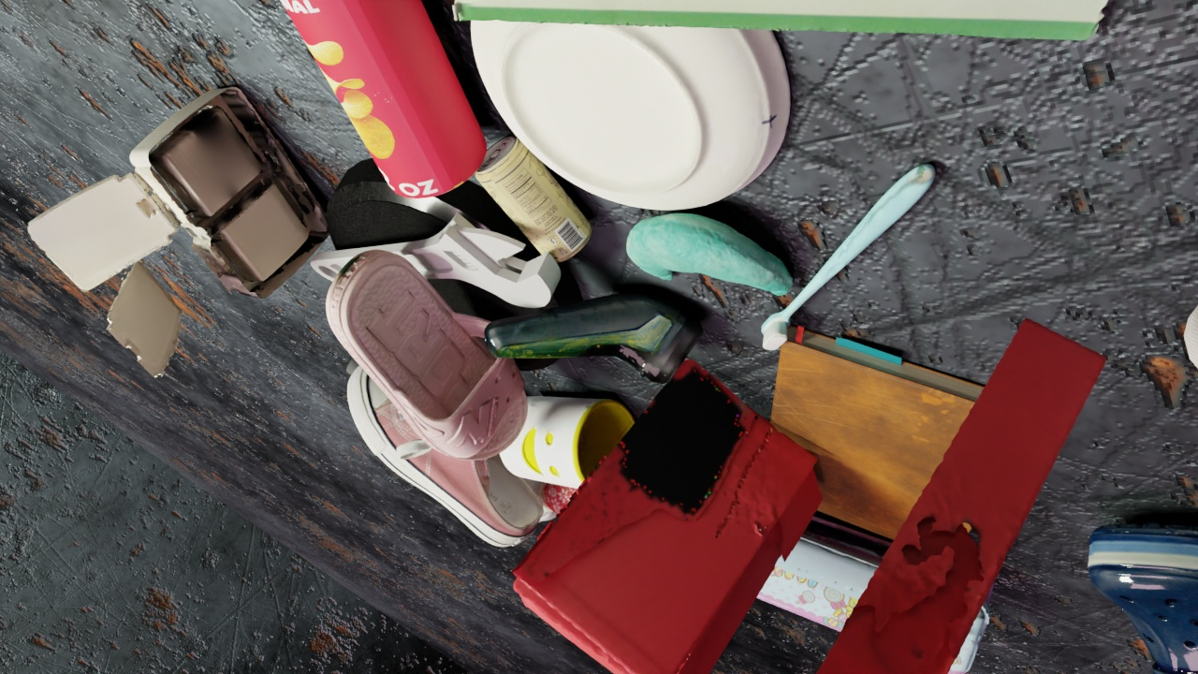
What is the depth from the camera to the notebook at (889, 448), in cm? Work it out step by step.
Edges: (779, 351), (969, 413)
Physical size across the line of sight ~ 14.6 cm
Size in the image = sqrt((969 - 779)**2 + (413 - 351)**2) = 200 px
Focal length ~ 860 px
Distance from the camera = focal length * physical size / size in the image = 860 * 14.6 / 200 = 62.8 cm
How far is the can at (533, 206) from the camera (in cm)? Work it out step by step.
Edges: (488, 146), (579, 251)
Physical size across the line of sight ~ 8.9 cm
Size in the image = sqrt((579 - 488)**2 + (251 - 146)**2) = 139 px
Distance from the camera = focal length * physical size / size in the image = 860 * 8.9 / 139 = 55.1 cm
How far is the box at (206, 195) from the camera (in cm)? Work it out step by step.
Edges: (79, 288), (280, 140)
Physical size across the line of sight ~ 18.9 cm
Size in the image = sqrt((280 - 79)**2 + (288 - 140)**2) = 250 px
Distance from the camera = focal length * physical size / size in the image = 860 * 18.9 / 250 = 65.0 cm
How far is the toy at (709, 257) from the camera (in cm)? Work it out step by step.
Edges: (625, 244), (786, 267)
Physical size across the line of sight ~ 9.9 cm
Size in the image = sqrt((786 - 625)**2 + (267 - 244)**2) = 163 px
Distance from the camera = focal length * physical size / size in the image = 860 * 9.9 / 163 = 52.2 cm
